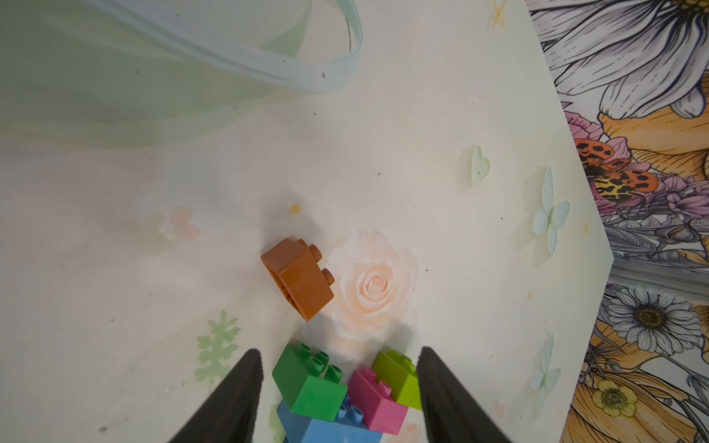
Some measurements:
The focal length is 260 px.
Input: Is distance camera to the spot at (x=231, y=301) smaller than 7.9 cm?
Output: Nope.
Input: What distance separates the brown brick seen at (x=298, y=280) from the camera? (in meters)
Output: It's roughly 0.140 m from the lens.
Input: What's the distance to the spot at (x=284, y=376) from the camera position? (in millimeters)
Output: Depth: 157 mm.
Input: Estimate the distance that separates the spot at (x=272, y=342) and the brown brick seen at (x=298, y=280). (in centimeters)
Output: Somewhere around 5.3 cm.
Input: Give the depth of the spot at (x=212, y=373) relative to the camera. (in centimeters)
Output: Its depth is about 14.5 cm.
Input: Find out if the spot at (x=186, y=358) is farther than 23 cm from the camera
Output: Nope.
